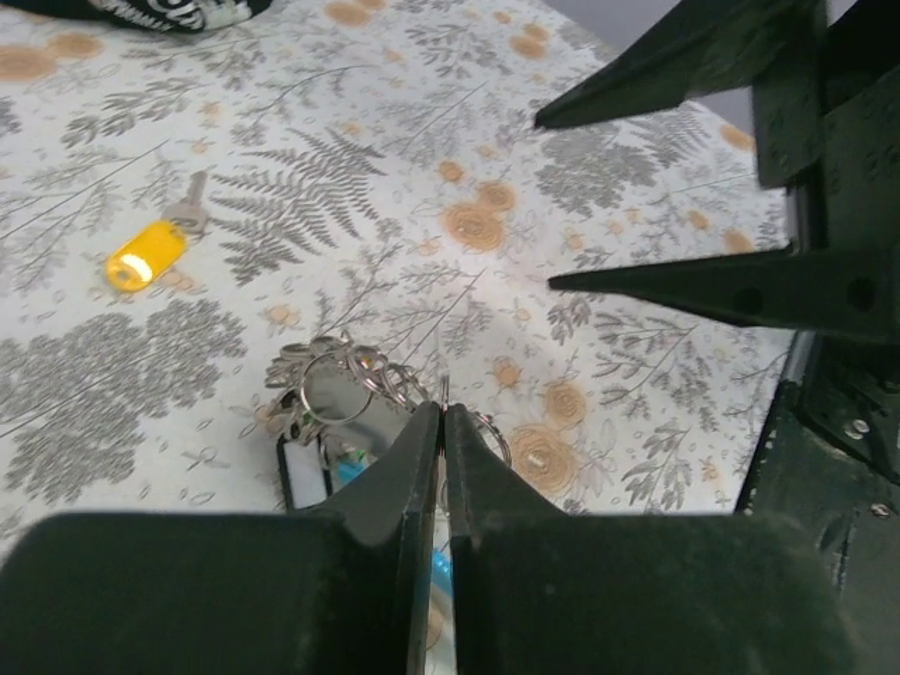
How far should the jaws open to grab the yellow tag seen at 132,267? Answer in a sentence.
The breadth of the yellow tag seen at 132,267 is about 0.8 in.

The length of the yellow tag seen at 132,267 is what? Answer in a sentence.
End to end, the yellow tag seen at 132,267 spans about 1.9 in.

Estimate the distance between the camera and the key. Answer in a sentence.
The key appears at a camera distance of 12.5 in.

